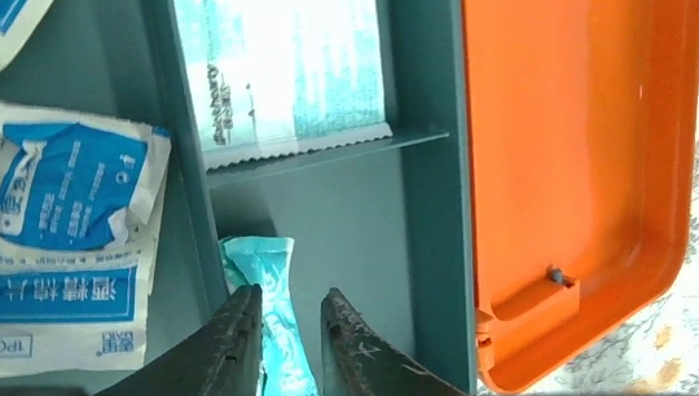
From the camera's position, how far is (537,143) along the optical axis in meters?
0.24

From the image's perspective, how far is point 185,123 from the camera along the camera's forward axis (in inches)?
5.50

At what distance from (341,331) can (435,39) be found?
0.307 feet

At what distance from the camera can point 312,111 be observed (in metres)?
0.16

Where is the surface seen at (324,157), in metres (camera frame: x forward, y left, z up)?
(0.156, 0.007, 0.011)

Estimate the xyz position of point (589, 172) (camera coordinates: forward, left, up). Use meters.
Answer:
(0.270, -0.111, 0.011)

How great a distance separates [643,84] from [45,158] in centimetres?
26.7

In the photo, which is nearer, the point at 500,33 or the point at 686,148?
the point at 500,33

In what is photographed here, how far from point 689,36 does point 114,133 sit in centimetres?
25.5

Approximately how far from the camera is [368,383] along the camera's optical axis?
0.08 metres

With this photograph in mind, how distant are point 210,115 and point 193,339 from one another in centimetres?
7.2

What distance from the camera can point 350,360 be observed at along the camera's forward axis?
89mm

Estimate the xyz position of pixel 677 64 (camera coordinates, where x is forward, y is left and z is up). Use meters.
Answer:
(0.274, -0.150, 0.061)

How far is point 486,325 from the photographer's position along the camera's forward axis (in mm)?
184

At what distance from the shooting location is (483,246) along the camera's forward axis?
0.23 m

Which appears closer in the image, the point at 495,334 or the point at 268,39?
the point at 268,39

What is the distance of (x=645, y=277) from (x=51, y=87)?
0.28 metres

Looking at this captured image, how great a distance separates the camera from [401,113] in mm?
177

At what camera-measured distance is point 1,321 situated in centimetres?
13.5

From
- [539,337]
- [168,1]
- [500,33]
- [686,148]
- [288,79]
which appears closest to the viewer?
[168,1]

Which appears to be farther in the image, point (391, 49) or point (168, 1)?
point (391, 49)

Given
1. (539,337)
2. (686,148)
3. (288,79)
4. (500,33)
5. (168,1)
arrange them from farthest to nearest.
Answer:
(686,148) > (539,337) > (500,33) > (288,79) > (168,1)

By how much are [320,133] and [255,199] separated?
0.090ft
